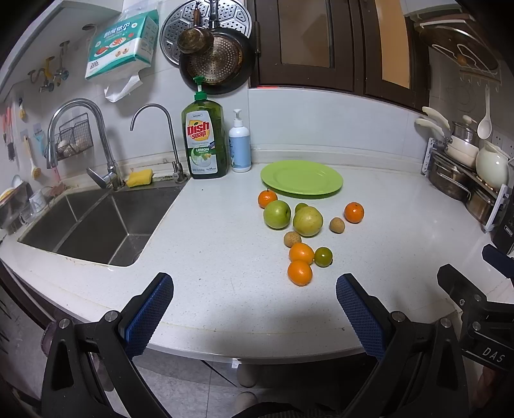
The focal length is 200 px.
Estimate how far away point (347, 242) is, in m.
0.319
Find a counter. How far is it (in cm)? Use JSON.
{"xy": [224, 225], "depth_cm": 37.3}
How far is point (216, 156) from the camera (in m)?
0.518
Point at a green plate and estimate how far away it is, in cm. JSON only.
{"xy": [302, 177], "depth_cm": 52.7}
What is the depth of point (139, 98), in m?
0.508
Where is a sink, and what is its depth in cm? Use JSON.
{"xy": [96, 221], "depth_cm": 51.1}
